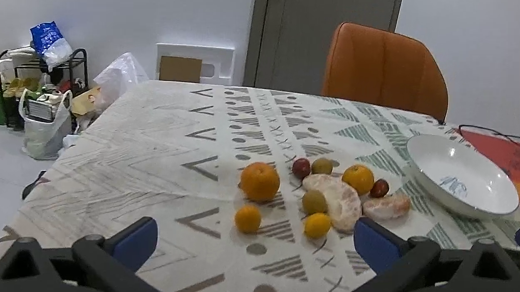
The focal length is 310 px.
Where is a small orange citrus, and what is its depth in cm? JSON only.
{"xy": [246, 218], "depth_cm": 28.2}
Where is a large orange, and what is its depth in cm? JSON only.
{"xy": [260, 181], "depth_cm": 31.5}
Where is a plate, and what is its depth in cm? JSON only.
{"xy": [452, 171], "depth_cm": 43.9}
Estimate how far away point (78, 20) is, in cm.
155.7
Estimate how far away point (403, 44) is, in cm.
90.8
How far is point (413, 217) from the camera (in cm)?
33.5
